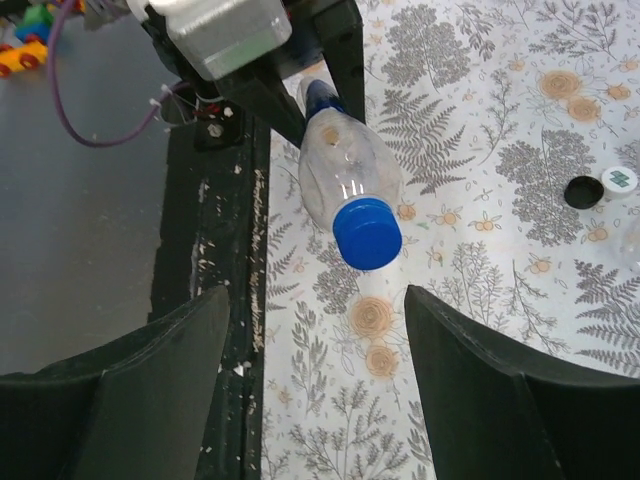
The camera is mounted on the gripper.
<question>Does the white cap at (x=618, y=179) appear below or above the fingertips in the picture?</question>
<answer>Above.</answer>
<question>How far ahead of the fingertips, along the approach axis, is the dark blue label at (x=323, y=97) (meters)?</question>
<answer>0.162 meters.</answer>
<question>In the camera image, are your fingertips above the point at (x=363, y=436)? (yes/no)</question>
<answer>Yes.</answer>
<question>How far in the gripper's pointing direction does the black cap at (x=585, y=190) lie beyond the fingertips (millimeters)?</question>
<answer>196 millimeters.</answer>
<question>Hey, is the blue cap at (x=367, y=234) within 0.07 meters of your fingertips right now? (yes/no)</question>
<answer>Yes.</answer>
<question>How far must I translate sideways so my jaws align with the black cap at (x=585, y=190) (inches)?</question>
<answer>9.9 inches to the right.</answer>
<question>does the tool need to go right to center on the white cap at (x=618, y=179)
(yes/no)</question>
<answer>Yes.</answer>
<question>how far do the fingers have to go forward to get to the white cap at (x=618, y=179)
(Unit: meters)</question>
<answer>0.194 meters.</answer>
